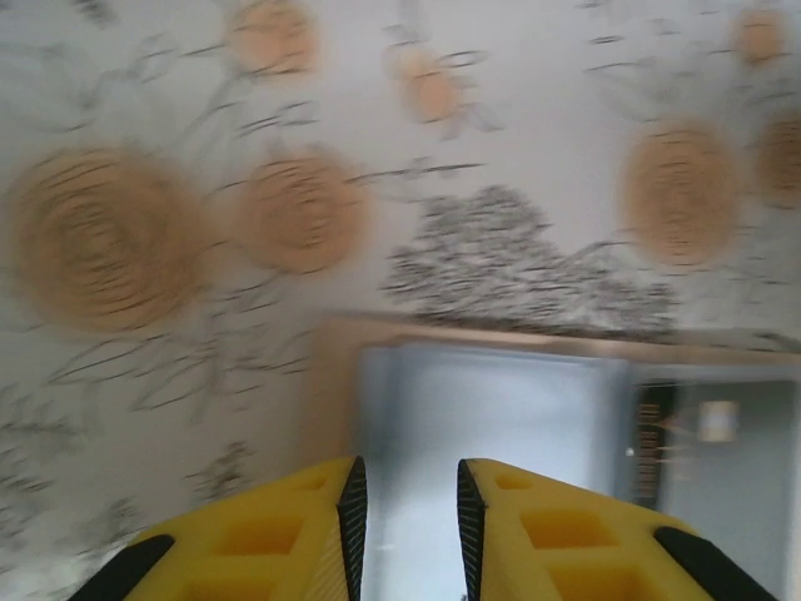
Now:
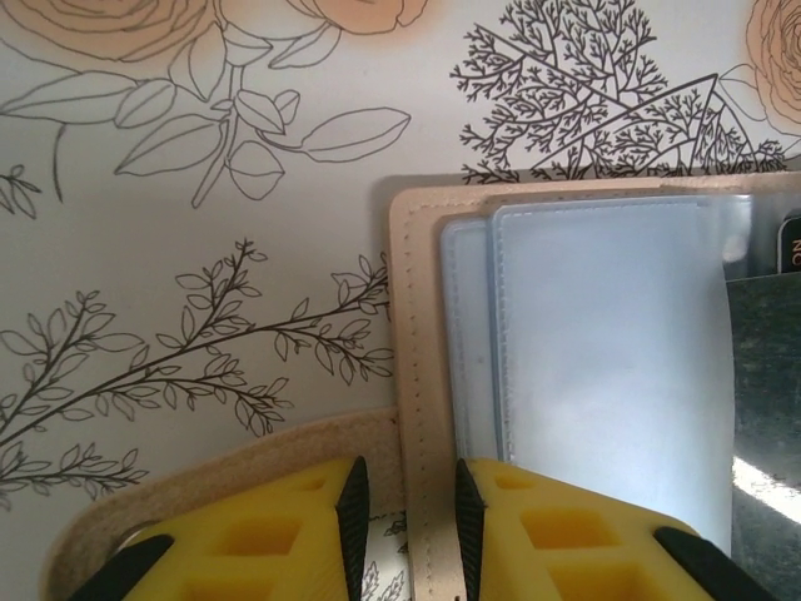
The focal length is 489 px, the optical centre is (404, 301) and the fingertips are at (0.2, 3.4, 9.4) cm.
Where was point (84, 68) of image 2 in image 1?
[106, 339]
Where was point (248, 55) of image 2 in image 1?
[222, 306]
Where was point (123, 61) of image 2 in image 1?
[133, 328]
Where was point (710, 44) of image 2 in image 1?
[595, 220]
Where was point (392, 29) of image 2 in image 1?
[331, 264]
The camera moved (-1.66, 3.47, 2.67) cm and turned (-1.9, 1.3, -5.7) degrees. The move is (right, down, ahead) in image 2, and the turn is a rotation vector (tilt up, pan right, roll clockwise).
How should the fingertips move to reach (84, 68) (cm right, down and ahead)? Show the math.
In image 1: (106, 339)
Lens distortion: small
With the camera's turn undone = (106, 339) rotated by (1.9, -1.3, 5.7) degrees = (89, 292)
Shift in y = 292 − 68 = 224 px
Pixels from centre = 292 − 301 = -9 px
Depth = (focal length × move down − pixels from centre × move ahead) ÷ shift = (489 × 3.47 − (-9) × 2.67) ÷ 224 = (1696.83 − (-24.03)) ÷ 224 = 1720.86 ÷ 224 = 7.7 cm
Right of the camera = (x − centre x) × depth ÷ focal length = (84 − 404) × 7.7 ÷ 489 = -5.0 cm
Down from the camera = (y − centre y) × depth ÷ focal length = (68 − 301) × 7.7 ÷ 489 = -3.7 cm
From the fingertips = (right, down, depth) − fingertips = (-5.0, -3.7, 7.7) − (0.2, 3.4, 9.4) = (-5.2, -7.1, -1.7) cm
Between the fingers? no
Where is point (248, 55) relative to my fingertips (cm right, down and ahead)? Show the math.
In image 1: (222, 306)
Lens distortion: small
With the camera's turn undone = (222, 306) rotated by (1.9, -1.3, 5.7) degrees = (210, 271)
Shift in y = 271 − 55 = 216 px
Pixels from centre = 271 − 301 = -30 px
Depth = (focal length × move down − pixels from centre × move ahead) ÷ shift = (489 × 3.47 − (-30) × 2.67) ÷ 216 = (1696.83 − (-80.1)) ÷ 216 = 1776.93 ÷ 216 = 8.2 cm
Right of the camera = (x − centre x) × depth ÷ focal length = (248 − 404) × 8.2 ÷ 489 = -2.6 cm
Down from the camera = (y − centre y) × depth ÷ focal length = (55 − 301) × 8.2 ÷ 489 = -4.1 cm
From the fingertips = (right, down, depth) − fingertips = (-2.6, -4.1, 8.2) − (0.2, 3.4, 9.4) = (-2.8, -7.5, -1.2) cm
Between the fingers? no
